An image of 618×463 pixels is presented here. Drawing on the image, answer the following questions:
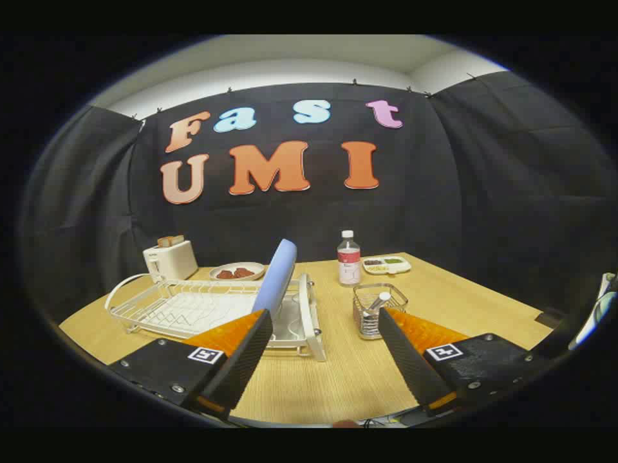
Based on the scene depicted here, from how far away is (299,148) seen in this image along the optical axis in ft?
2.644

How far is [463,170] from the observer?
77.2 centimetres

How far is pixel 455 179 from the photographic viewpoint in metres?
0.814

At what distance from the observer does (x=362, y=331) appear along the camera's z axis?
0.304 m

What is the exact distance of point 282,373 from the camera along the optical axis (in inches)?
9.40

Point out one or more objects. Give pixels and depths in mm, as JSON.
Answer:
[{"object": "pale wood-grain worktop", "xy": [351, 373], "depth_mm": 228}]

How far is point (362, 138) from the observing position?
0.810 meters

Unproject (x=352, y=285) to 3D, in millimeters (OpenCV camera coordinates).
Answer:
(118, 168, 549)

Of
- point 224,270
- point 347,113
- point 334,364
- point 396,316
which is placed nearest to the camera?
point 396,316

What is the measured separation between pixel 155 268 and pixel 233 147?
2.045 ft

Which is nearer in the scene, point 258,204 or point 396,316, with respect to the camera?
point 396,316

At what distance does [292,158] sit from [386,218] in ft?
1.602

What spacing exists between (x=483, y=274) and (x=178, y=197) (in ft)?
4.874

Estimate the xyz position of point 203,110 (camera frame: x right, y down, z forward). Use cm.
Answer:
(-52.0, -68.2, 76.6)

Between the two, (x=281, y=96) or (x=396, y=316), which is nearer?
(x=396, y=316)

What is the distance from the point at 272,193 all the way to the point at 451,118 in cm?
98.1

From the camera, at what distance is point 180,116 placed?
2.499ft

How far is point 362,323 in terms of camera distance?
30.0cm
